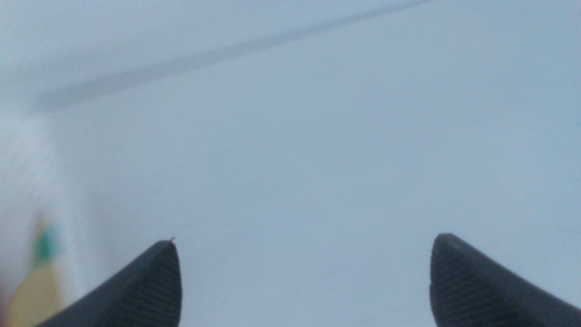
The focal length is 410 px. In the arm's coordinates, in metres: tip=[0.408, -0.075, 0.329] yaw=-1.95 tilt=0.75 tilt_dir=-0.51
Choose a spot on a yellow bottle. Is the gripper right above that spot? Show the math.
Yellow bottle: pixel (41, 286)
Spot straight below the gripper: (265, 304)
Error right in the image ≈ -0.212 m
Error up in the image ≈ 0.025 m
Image right, in the arm's axes = (cos(yaw), sin(yaw)) = (cos(-1.95), sin(-1.95)) = (-0.370, -0.929)
Image up, in the arm's axes = (-sin(yaw), cos(yaw)) = (0.929, -0.370)
Move = error right × image right + error up × image up = -0.212 × (-0.370, -0.929) + 0.025 × (0.929, -0.370) = (0.102, 0.188) m
Goal = tip + move = (0.408, -0.075) + (0.102, 0.188) = (0.510, 0.113) m
Length of the move = √(0.102² + 0.188²) = 0.214 m
Lined up (within 0.02 m)? 0.214 ≥ 0.02, so no
